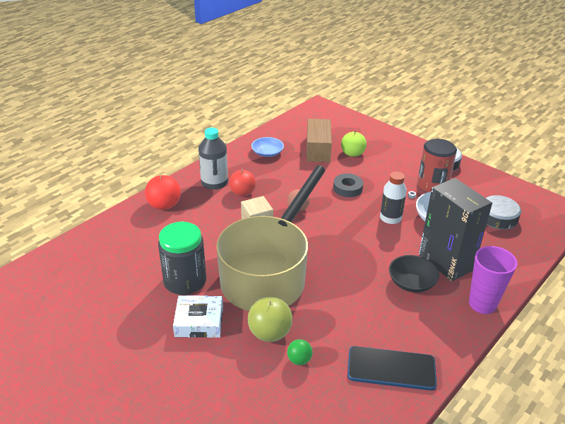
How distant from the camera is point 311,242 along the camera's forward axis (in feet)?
4.31

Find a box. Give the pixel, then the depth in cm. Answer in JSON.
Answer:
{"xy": [454, 227], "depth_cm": 116.9}

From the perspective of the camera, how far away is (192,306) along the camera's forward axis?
1127 mm

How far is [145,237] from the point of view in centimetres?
131.9

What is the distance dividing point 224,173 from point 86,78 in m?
2.10

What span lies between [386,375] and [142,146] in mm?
1953

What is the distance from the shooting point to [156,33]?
3.73 meters

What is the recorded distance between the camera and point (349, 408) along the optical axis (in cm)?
99.9

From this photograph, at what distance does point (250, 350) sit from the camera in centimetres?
108.7

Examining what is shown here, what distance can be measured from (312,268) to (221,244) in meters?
0.19

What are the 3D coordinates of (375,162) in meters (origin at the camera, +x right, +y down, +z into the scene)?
(0.231, -0.122, 1.557)

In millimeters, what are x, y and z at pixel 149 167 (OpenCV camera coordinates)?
(-556, -187, 2614)

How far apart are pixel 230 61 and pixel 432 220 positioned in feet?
8.00

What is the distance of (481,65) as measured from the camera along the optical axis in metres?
3.44

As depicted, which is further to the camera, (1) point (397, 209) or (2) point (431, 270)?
(1) point (397, 209)

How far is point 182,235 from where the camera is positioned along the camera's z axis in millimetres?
1140

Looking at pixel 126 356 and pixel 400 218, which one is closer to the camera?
pixel 126 356

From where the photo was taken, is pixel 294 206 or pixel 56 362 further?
pixel 294 206
